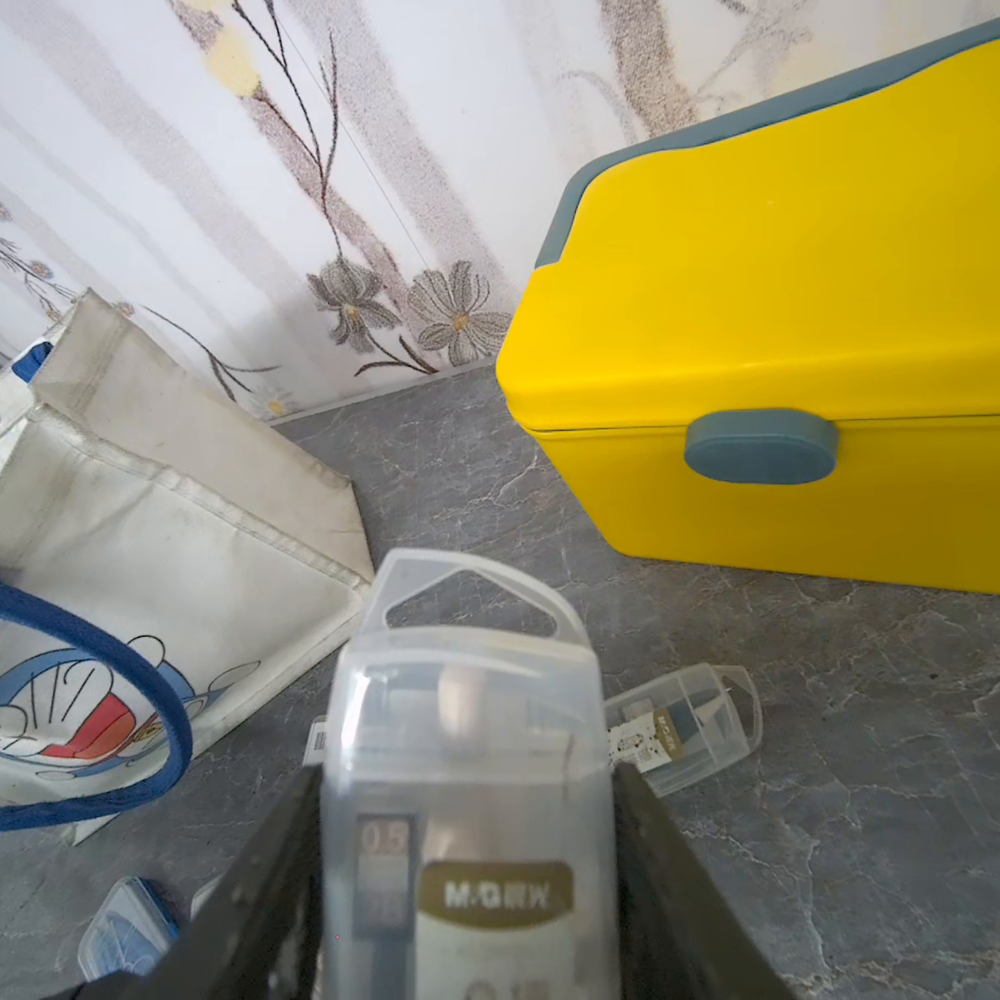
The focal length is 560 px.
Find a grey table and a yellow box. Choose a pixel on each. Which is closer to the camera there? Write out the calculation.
Grey table: pixel (903, 779), depth ≈ 22.3 cm
Yellow box: pixel (859, 346), depth ≈ 16.5 cm
Compare the depths: 16.5 < 22.3
Closer to the camera: yellow box
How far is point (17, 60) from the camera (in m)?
0.43
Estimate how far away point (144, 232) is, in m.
0.53
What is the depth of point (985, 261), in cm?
15.8
